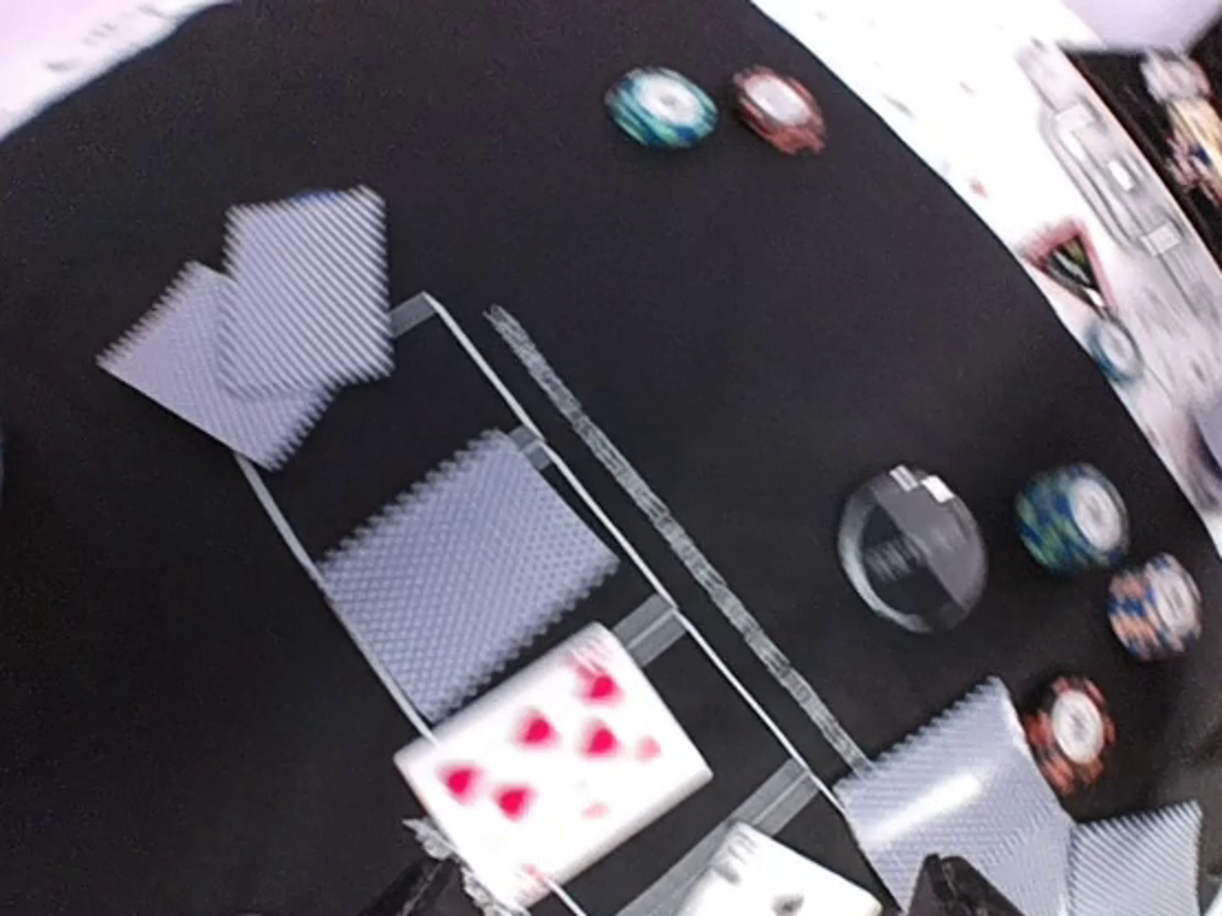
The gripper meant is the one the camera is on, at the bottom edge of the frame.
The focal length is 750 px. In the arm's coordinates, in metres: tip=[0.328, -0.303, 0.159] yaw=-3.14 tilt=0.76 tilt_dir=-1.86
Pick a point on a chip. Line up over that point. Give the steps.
Chip: at (659, 108)
Spot straight below the gripper: (572, 798)
Gap right in the image: about 0.022 m
Gap up in the image: about 0.287 m
Image right, in the arm's axes = (cos(yaw), sin(yaw)) = (cos(-3.14), sin(-3.14)) = (-1.000, -0.002)
Image up, in the arm's axes = (-sin(yaw), cos(yaw)) = (0.002, -1.000)
Move = gap right * image right + gap up * image up = 0.022 * (-1.000, -0.002) + 0.287 * (0.002, -1.000) = (-0.021, -0.287) m
Target = tip + move = (0.328, -0.303) + (-0.021, -0.287) = (0.307, -0.590) m
Distance to move = sqrt((-0.021)^2 + (-0.287)^2) = 0.288 m
Lined up before moving (within 0.02 m)? 0.288 >= 0.02, so no
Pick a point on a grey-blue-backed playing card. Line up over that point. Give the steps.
Grey-blue-backed playing card: at (478, 560)
Spot straight below the gripper: (572, 798)
Gap right in the image: about -0.034 m
Gap up in the image: about 0.079 m
Image right, in the arm's axes = (cos(yaw), sin(yaw)) = (cos(-3.14), sin(-3.14)) = (-1.000, -0.002)
Image up, in the arm's axes = (-sin(yaw), cos(yaw)) = (0.002, -1.000)
Move = gap right * image right + gap up * image up = -0.034 * (-1.000, -0.002) + 0.079 * (0.002, -1.000) = (0.034, -0.079) m
Target = tip + move = (0.328, -0.303) + (0.034, -0.079) = (0.362, -0.382) m
Distance to move = sqrt(0.034^2 + (-0.079)^2) = 0.086 m
Lined up before moving (within 0.02 m)? 0.086 >= 0.02, so no
